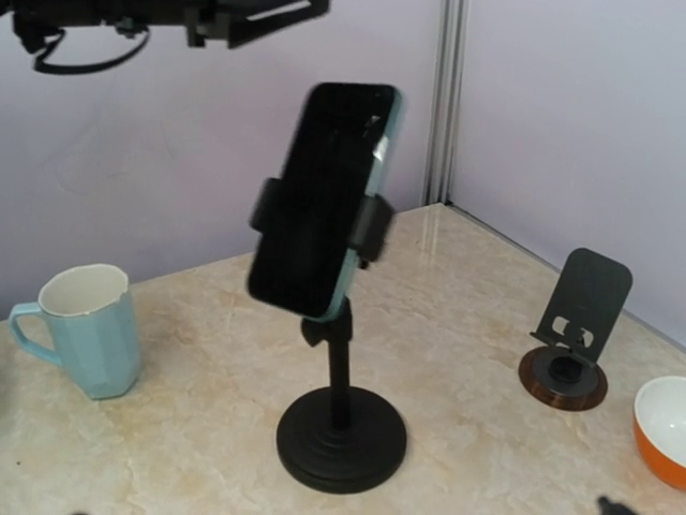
For point (408, 230) and point (14, 46), whose distance to the camera is larger? Answer: Point (408, 230).
Please tell me the depth of point (289, 74) as seen from the camera. Roughly is fine. Answer: 71 cm.
Along the viewing direction, how far away is point (539, 392)? Roughly is fine. Answer: 51 cm.
For this image, determine the depth of point (147, 385). Roughly is fine. Answer: 52 cm.
At what distance from the camera does point (276, 151) appear? Roughly is fine. Answer: 75 cm.
Let me know the depth of point (50, 86). Roughly is fine. Answer: 55 cm.
How far are point (289, 74) and point (408, 230) from each other? Roughly is fine. Answer: 28 cm.
What's the length of the vector from point (539, 392) to point (50, 86)? Roughly is fine. Answer: 61 cm.
